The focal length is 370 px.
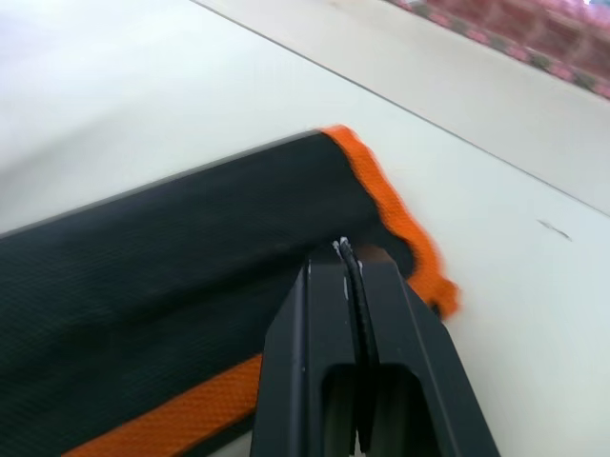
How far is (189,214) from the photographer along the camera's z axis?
4.14 inches

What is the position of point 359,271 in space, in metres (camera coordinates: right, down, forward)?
(0.011, 0.009, 0.072)

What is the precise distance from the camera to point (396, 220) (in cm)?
11.6

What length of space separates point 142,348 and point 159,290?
1.4 centimetres

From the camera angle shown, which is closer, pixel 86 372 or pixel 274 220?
pixel 86 372

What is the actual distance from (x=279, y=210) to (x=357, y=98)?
0.082m

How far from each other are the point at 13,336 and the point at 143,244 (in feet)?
0.111

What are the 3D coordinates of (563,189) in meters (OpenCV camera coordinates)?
(0.106, -0.015, 0.151)

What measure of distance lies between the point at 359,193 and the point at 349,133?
33mm

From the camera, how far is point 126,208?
0.350 ft

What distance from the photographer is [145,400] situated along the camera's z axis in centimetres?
7.9

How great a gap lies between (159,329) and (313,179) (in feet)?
0.202

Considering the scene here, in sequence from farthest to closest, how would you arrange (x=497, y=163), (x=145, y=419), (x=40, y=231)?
(x=497, y=163), (x=40, y=231), (x=145, y=419)

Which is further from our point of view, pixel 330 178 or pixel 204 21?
pixel 204 21

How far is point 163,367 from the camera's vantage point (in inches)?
3.26

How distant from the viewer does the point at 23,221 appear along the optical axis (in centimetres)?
10.6

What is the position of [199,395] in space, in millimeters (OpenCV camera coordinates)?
(-23, 37, 81)

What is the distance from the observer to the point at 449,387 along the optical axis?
0.056 metres

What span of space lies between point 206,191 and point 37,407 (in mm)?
64

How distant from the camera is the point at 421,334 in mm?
62

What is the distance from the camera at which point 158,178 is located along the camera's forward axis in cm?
12.0

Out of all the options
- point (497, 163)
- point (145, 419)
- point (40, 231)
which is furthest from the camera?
point (497, 163)

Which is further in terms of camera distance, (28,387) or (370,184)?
(370,184)
